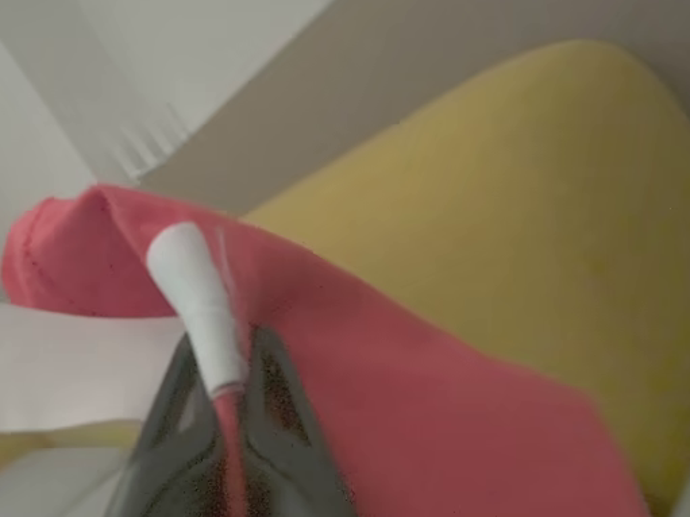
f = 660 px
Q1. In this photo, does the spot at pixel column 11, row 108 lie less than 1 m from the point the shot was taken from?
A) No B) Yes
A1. A) No

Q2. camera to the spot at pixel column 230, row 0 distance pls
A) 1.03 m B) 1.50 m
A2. B) 1.50 m

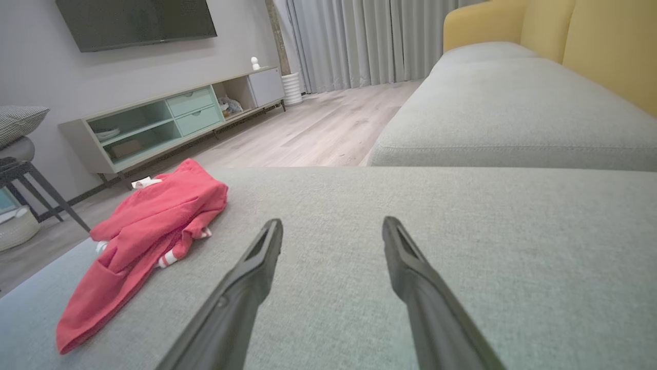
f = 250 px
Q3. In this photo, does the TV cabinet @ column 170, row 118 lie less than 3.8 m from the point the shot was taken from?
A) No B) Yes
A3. B) Yes

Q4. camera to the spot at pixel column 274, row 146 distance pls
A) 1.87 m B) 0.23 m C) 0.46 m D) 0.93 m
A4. A) 1.87 m

